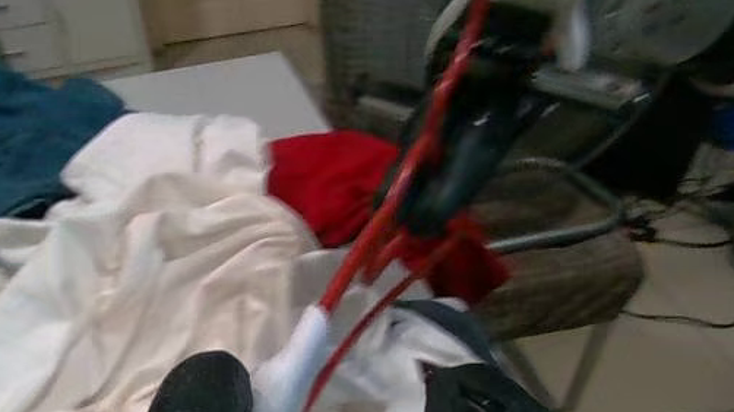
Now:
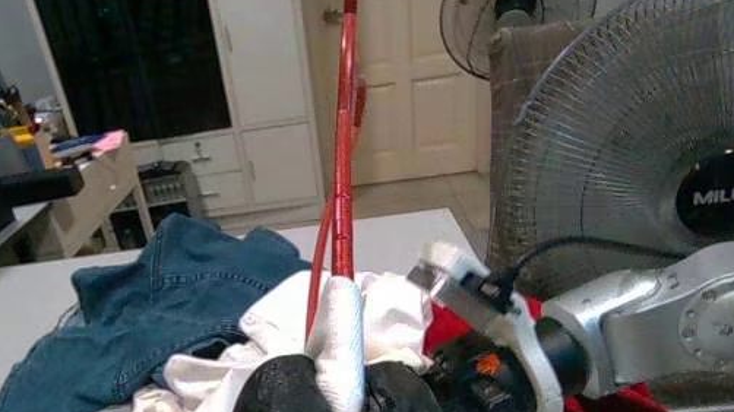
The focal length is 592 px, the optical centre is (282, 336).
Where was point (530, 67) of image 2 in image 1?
out of view
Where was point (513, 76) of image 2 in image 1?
out of view
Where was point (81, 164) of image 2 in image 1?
out of view
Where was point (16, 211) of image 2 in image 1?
out of view
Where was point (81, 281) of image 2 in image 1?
out of view
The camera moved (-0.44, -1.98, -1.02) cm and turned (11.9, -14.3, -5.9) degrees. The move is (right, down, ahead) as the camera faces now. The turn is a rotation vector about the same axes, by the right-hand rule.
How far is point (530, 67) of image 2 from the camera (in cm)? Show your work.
Same point in image 1: out of view, so can't triangulate
Depth by eye ≈ 95.9 cm
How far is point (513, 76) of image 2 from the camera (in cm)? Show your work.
Same point in image 1: out of view, so can't triangulate
Depth by eye ≈ 97.7 cm
